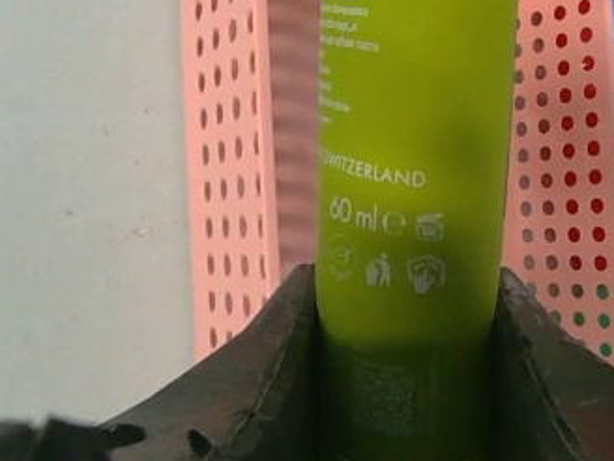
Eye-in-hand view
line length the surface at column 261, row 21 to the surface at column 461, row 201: 194 mm.
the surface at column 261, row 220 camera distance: 295 mm.
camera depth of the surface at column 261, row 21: 282 mm.
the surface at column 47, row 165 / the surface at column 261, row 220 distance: 92 mm.
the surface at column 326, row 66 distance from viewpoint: 110 mm.
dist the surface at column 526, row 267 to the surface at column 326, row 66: 357 mm.
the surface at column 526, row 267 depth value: 442 mm.
